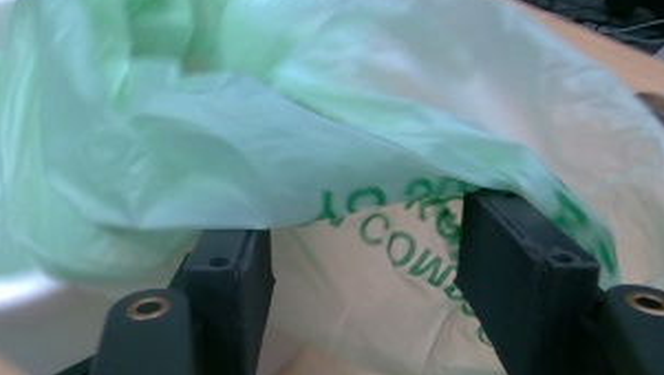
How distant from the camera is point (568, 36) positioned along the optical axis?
1.589 ft

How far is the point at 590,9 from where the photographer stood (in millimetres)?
1949

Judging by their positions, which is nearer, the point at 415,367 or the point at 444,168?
the point at 444,168

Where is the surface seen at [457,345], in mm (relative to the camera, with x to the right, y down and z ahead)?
(29, 37, 112)

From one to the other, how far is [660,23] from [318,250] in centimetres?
219.7

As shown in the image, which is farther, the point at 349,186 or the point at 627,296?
the point at 349,186

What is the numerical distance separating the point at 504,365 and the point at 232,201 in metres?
0.06

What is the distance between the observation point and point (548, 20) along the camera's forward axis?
503mm

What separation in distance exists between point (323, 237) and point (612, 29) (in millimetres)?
2143

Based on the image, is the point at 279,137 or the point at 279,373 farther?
the point at 279,373

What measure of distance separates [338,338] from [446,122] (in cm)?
6.0

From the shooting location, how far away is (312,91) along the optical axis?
0.12 metres

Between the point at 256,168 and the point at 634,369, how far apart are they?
0.212 feet

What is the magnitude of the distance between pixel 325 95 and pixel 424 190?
36 millimetres

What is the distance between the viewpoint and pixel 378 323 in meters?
0.12

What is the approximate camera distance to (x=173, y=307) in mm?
65

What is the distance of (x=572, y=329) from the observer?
0.233 ft

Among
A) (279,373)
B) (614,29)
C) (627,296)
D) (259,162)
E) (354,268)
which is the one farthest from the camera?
(614,29)

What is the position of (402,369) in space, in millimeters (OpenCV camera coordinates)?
(17, 45, 118)

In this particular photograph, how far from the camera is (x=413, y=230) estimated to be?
0.10 metres

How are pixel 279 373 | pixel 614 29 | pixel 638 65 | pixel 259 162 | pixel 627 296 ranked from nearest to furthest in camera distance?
pixel 627 296 < pixel 259 162 < pixel 279 373 < pixel 638 65 < pixel 614 29

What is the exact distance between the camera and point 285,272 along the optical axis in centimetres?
11.5

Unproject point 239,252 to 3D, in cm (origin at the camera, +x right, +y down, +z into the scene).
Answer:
(-1.5, 1.0, 7.6)
